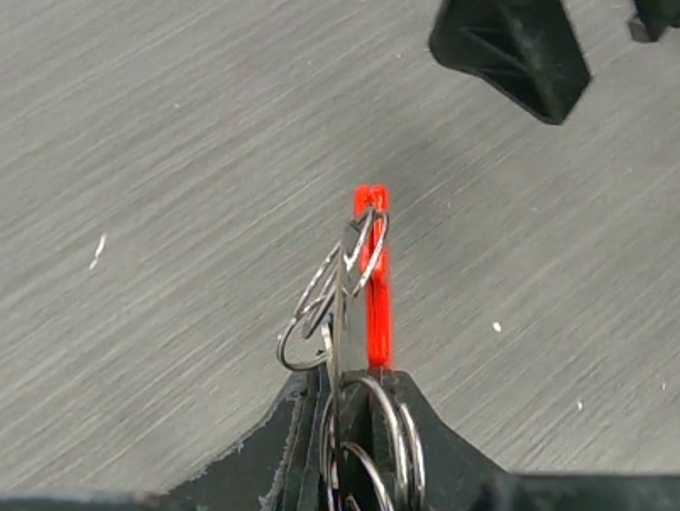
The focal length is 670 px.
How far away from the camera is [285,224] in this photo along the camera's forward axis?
40.8 cm

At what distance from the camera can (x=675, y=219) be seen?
400 mm

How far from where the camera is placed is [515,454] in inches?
13.40

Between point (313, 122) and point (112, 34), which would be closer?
point (313, 122)

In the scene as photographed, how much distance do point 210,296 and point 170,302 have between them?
2.3cm

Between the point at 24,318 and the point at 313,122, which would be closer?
the point at 24,318

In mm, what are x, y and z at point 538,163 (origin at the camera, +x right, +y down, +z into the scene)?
(126, -58, 421)

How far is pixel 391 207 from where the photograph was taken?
0.411 m

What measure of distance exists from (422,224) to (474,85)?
113mm

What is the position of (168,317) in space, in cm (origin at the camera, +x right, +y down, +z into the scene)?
(-9.8, 3.6, 38.3)

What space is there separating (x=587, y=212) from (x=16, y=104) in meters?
0.378

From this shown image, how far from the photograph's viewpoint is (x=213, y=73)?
0.462 metres

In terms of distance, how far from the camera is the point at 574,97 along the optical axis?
228 mm

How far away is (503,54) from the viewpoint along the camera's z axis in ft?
0.792

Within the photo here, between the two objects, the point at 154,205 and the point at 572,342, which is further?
the point at 154,205

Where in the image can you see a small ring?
(313, 327)

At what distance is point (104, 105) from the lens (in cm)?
45.3

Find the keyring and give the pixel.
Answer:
[367, 479]

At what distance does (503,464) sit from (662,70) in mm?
295
